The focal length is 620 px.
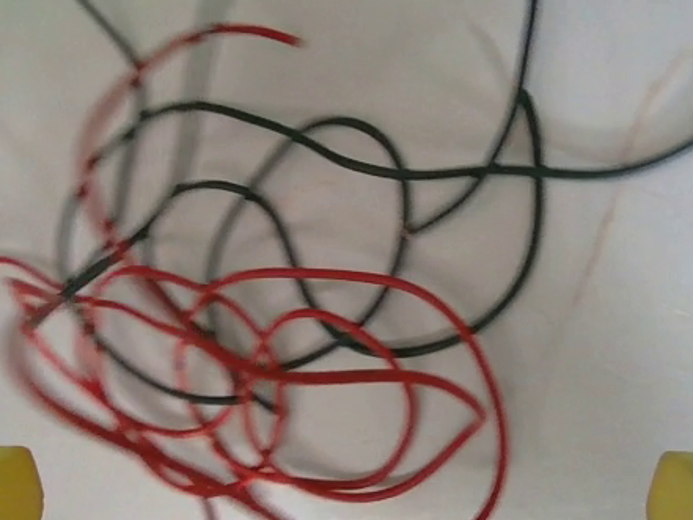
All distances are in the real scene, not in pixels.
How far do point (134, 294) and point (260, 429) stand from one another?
0.075 metres

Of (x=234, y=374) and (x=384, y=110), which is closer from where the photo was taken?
(x=384, y=110)

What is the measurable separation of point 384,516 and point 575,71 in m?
0.154

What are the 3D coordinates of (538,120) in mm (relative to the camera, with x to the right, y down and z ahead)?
(56, -41, 181)

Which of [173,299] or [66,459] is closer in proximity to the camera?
[173,299]

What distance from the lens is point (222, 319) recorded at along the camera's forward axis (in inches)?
9.10

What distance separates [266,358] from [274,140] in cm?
7.8

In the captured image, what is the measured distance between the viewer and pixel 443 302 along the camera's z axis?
0.620ft

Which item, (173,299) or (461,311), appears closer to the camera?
(461,311)

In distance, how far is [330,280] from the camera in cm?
21.2

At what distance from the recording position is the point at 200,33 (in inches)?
8.92

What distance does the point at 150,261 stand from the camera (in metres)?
0.244

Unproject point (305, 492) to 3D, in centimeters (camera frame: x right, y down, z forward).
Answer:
(-1.5, 8.4, 22.1)

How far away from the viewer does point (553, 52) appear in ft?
0.585

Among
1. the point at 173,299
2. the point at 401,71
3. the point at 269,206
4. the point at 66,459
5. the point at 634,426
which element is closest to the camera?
the point at 634,426

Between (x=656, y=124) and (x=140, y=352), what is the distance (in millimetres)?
200

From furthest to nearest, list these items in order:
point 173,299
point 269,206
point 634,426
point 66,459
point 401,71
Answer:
point 66,459, point 173,299, point 269,206, point 401,71, point 634,426

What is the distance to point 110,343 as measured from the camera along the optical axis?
0.255m

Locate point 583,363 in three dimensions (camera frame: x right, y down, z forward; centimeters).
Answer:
(6.9, 3.0, 18.1)

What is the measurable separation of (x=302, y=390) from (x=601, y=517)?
10.2 centimetres

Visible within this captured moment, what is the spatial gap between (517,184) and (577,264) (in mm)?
29

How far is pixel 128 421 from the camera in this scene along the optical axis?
250 millimetres

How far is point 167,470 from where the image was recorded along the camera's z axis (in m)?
0.247
